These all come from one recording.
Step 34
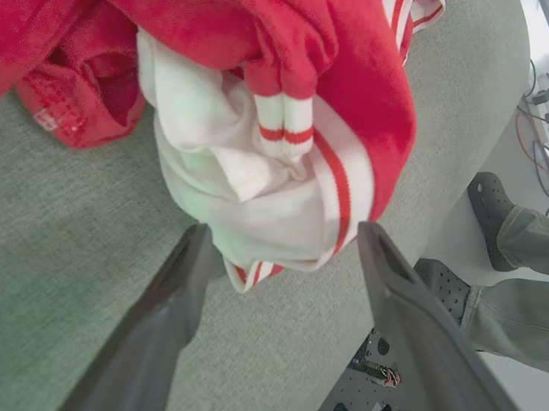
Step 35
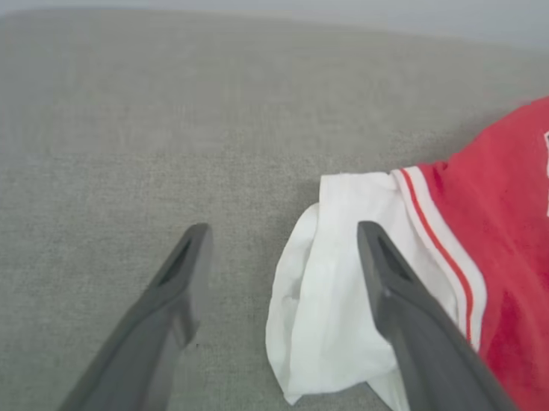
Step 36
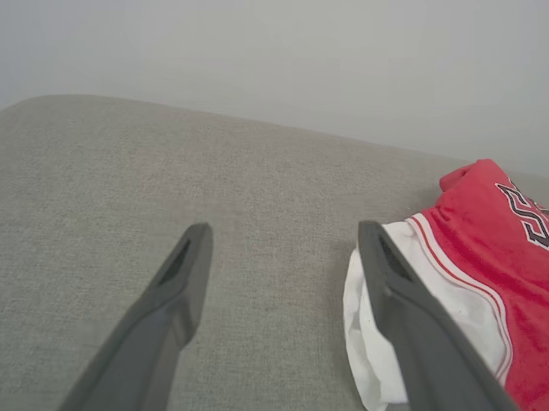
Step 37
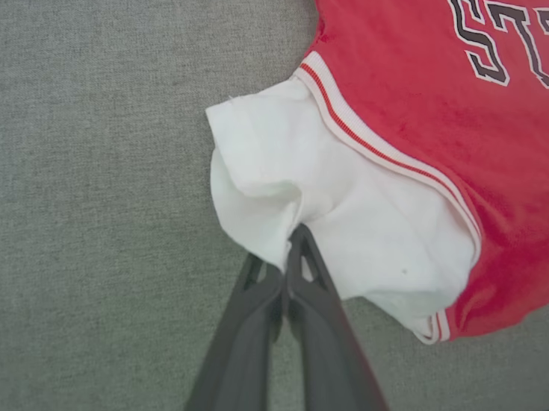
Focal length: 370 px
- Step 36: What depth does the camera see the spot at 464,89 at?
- 623 mm
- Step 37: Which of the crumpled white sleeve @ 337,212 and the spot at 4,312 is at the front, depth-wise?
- the crumpled white sleeve @ 337,212
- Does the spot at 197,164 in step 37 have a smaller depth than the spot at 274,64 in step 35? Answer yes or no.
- yes
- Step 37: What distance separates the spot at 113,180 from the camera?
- 166 mm
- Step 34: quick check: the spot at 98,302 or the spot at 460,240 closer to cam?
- the spot at 98,302
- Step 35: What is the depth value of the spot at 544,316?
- 183 mm
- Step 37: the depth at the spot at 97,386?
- 159 mm
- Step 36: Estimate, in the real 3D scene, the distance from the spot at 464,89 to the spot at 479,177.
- 416 mm
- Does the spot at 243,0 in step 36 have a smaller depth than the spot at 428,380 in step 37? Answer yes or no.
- no
